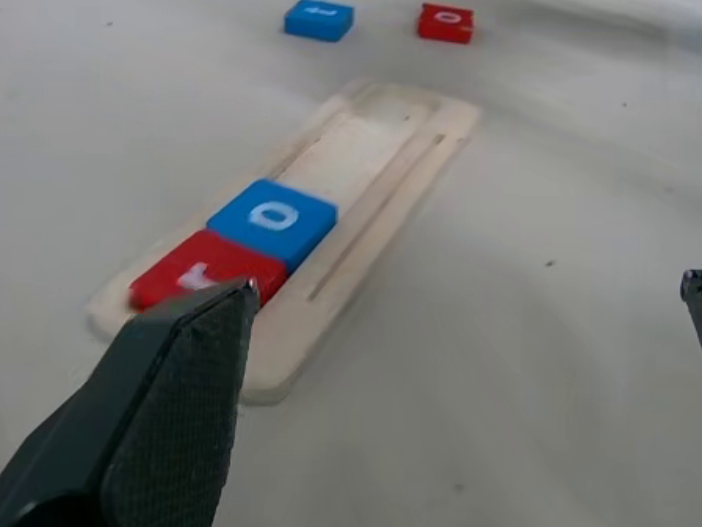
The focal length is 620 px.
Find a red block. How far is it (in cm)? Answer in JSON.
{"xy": [444, 25], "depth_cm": 32.8}
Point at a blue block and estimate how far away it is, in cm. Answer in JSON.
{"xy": [317, 19], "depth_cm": 31.0}
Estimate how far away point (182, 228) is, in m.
0.197
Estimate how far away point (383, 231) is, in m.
0.202
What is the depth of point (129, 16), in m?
0.306
